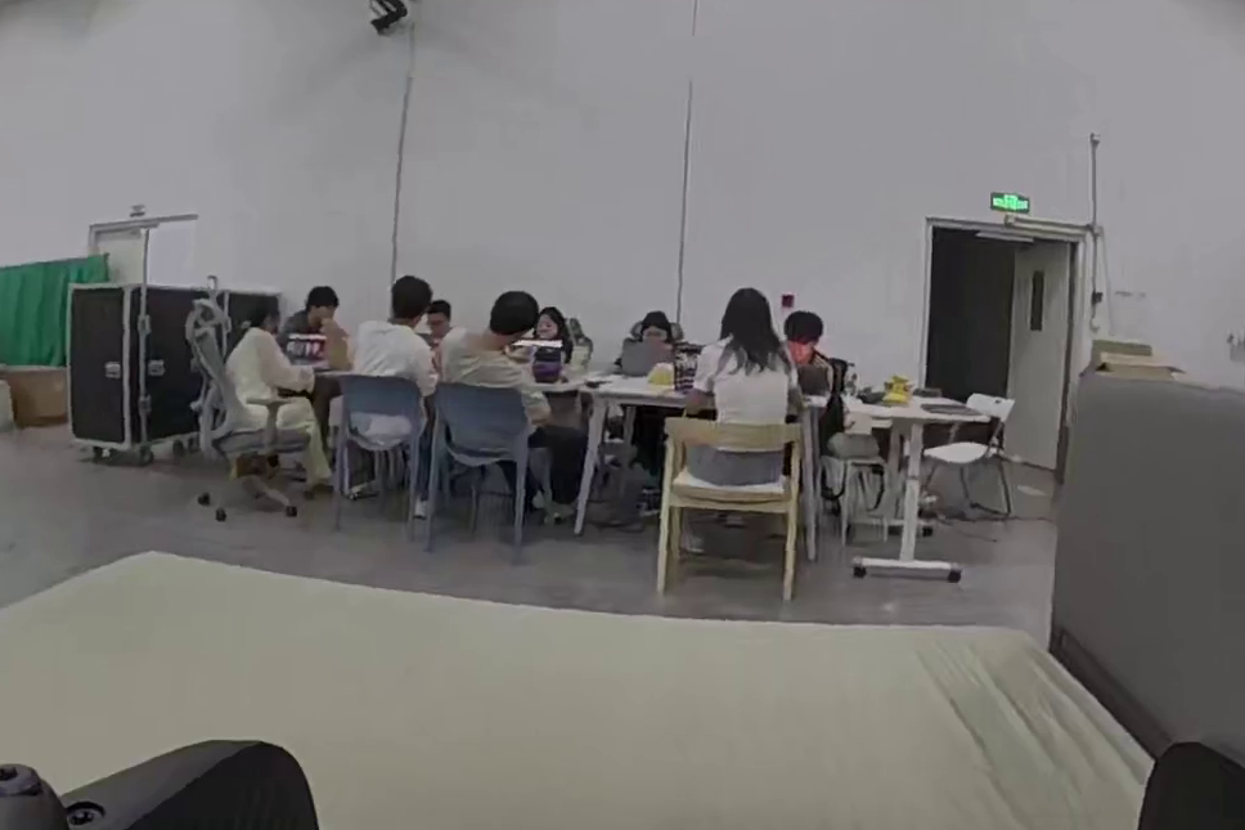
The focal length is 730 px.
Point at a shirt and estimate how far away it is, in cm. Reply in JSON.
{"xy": [472, 362], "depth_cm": 302.2}
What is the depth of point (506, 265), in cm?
599.1
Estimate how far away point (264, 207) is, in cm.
594.1
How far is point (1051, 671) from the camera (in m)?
1.139
